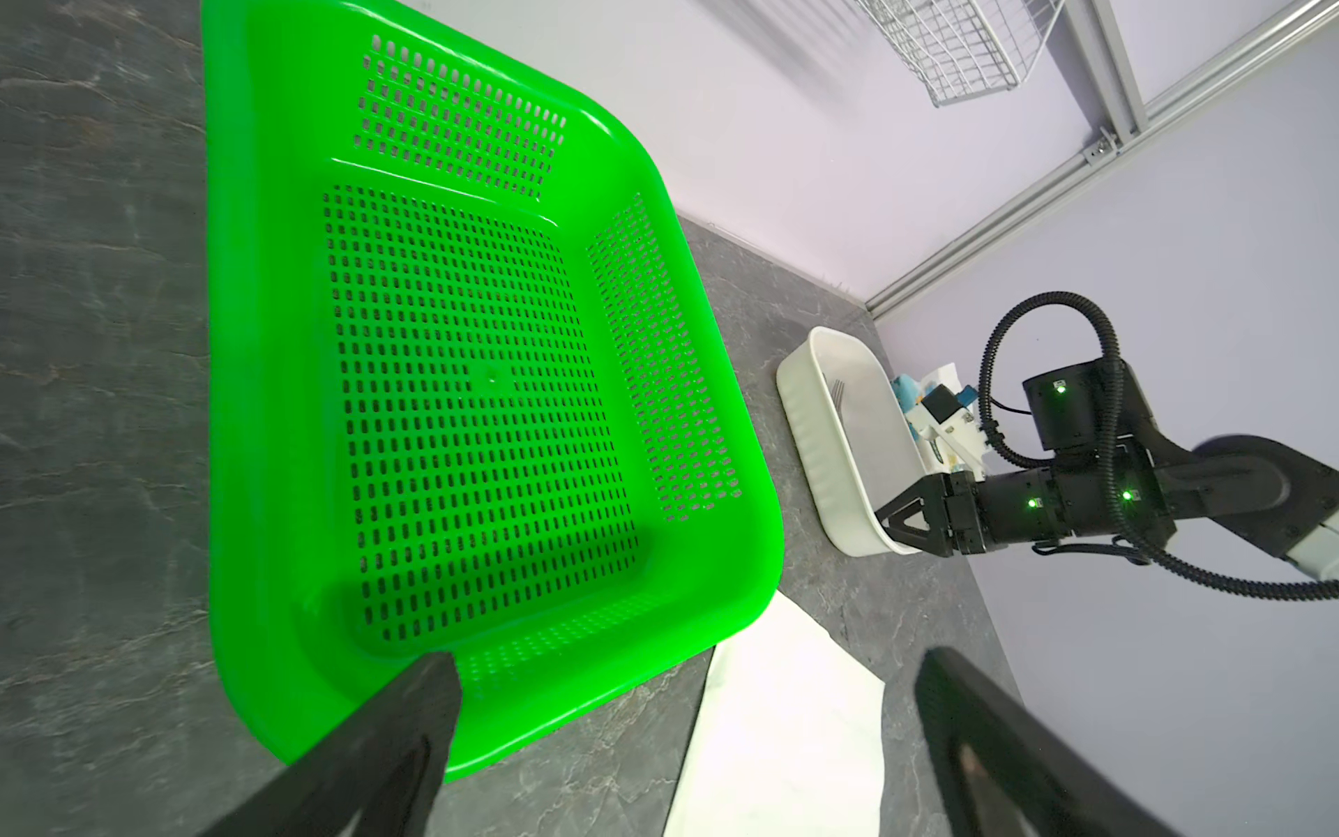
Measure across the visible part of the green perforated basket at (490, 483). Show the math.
Actual size: about 37.8 cm
Edge pixels: (490, 49), (498, 758)
Size in the image = sqrt((498 - 490)^2 + (758 - 49)^2) = 709 px
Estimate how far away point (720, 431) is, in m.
0.33
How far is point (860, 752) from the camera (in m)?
0.40
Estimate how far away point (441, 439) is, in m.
0.29
